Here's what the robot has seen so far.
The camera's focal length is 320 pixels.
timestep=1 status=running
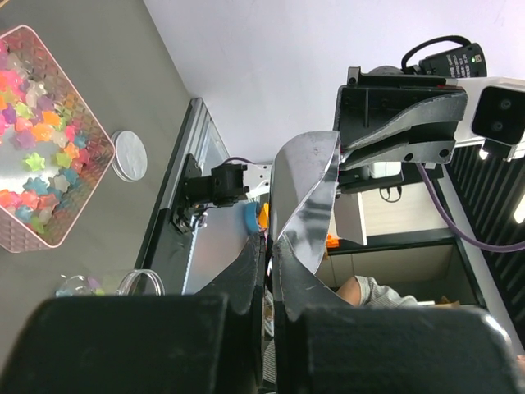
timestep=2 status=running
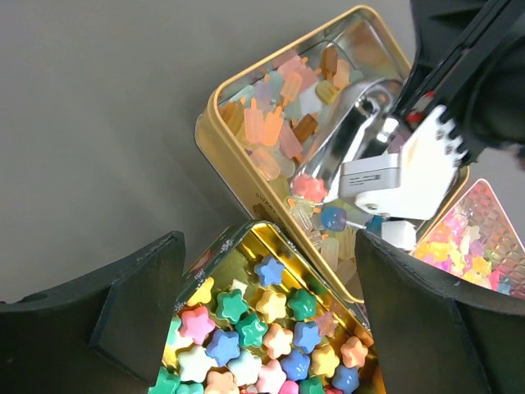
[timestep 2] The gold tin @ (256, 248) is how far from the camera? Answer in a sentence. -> The depth is 24.1 centimeters.
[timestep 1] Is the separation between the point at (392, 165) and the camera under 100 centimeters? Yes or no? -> yes
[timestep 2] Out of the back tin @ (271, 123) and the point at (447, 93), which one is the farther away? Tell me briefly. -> Looks like the back tin @ (271, 123).
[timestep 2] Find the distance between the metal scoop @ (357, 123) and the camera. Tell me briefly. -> Depth: 22.9 centimeters.
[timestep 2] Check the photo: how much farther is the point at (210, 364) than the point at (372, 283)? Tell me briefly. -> Roughly 8.9 centimeters farther from the camera.
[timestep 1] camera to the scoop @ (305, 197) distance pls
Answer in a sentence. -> I'd say 13.3 centimeters.
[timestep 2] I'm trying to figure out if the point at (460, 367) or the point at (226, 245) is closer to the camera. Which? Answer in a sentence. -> It looks like the point at (460, 367) is nearer.
